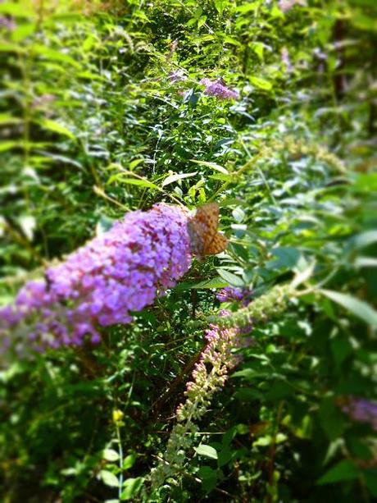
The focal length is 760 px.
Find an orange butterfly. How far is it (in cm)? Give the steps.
Pixel: (206, 231)
Endpoints: (205, 204), (207, 254)
Size in the image = sqrt((207 - 205)^2 + (254 - 204)^2) = 50 px
Actual size: about 4.6 cm
Distance = focal length * actual size / size in the image = 760 * 4.6 / 50 = 69.9 cm
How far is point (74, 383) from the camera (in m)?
0.562
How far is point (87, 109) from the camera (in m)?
0.598
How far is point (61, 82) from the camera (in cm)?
56.0
